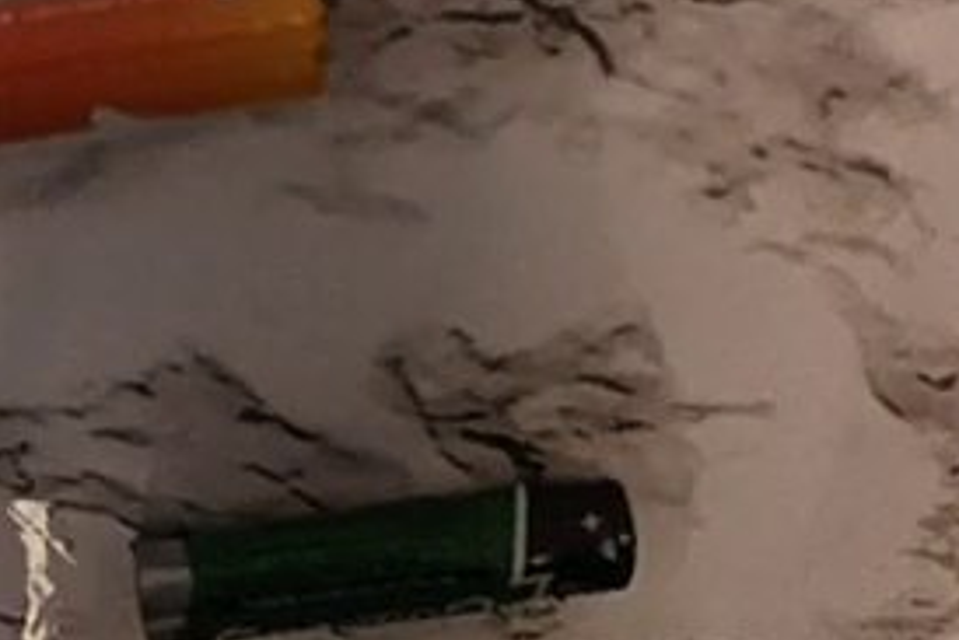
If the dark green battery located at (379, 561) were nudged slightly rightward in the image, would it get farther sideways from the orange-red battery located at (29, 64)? Yes.
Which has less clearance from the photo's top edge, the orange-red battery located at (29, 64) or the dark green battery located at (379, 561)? The orange-red battery.
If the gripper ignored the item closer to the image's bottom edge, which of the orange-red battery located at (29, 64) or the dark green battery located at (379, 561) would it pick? The orange-red battery.
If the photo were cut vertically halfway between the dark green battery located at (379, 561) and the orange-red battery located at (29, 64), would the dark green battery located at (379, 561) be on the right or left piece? Right.
